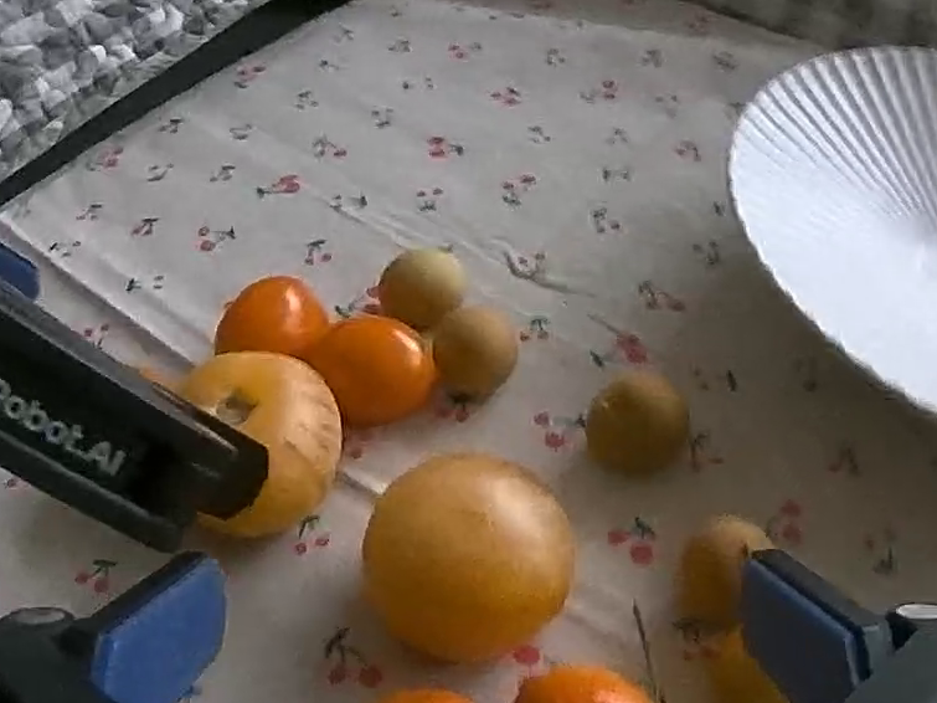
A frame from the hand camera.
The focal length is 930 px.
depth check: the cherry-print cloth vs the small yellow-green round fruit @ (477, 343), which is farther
cherry-print cloth

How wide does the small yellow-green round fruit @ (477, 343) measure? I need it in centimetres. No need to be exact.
3

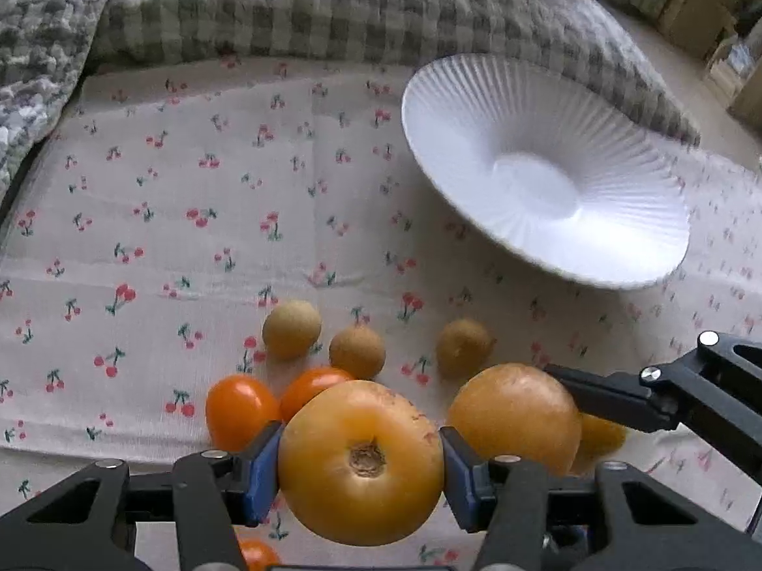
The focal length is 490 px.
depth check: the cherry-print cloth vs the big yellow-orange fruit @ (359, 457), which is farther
cherry-print cloth

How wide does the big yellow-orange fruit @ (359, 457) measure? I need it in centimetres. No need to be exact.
5

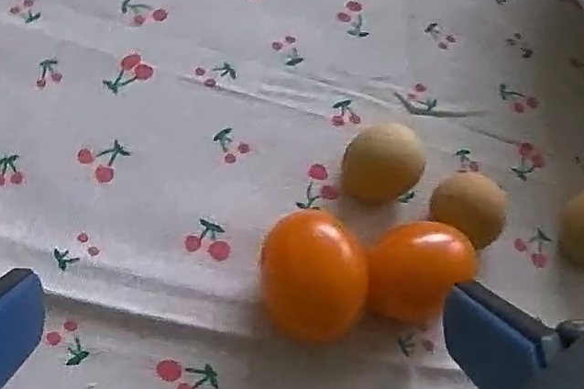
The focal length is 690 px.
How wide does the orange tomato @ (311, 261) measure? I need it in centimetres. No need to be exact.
3

